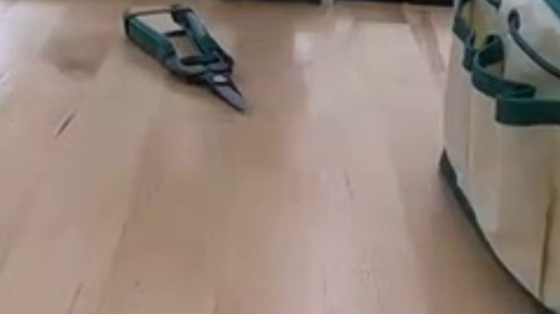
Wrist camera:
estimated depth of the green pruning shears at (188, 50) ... 56 centimeters
